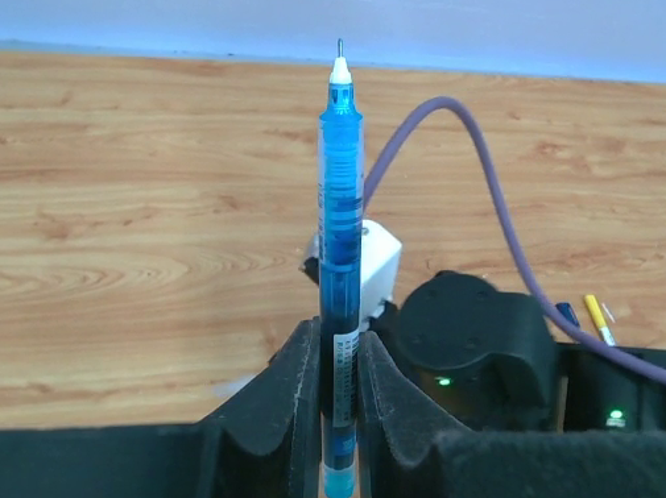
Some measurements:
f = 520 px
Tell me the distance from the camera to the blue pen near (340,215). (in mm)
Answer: Approx. 111 millimetres.
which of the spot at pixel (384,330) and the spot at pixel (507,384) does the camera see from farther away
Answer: The spot at pixel (384,330).
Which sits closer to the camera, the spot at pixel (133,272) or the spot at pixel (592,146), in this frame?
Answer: The spot at pixel (133,272).
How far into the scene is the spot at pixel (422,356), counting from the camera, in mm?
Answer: Approx. 241 millimetres.
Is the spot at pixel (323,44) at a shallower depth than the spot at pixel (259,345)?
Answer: No.
